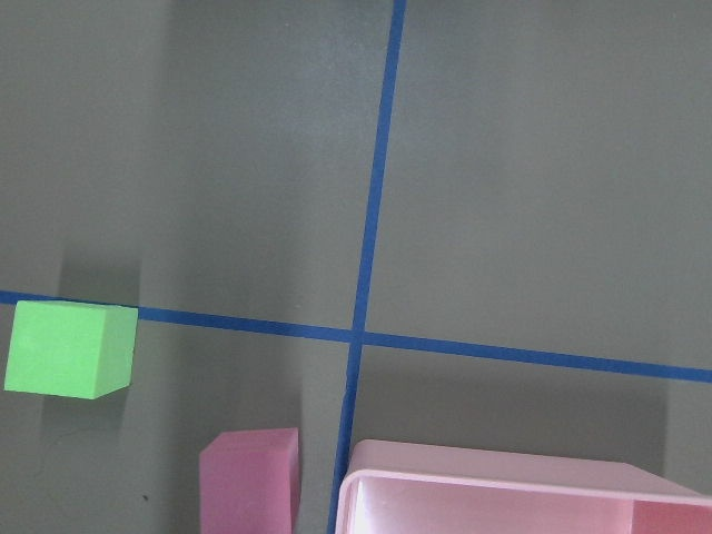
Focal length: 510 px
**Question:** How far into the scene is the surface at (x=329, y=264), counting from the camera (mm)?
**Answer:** Roughly 416 mm.

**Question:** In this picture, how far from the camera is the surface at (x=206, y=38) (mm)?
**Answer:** Roughly 423 mm.

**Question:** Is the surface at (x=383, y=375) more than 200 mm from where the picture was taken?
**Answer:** Yes.

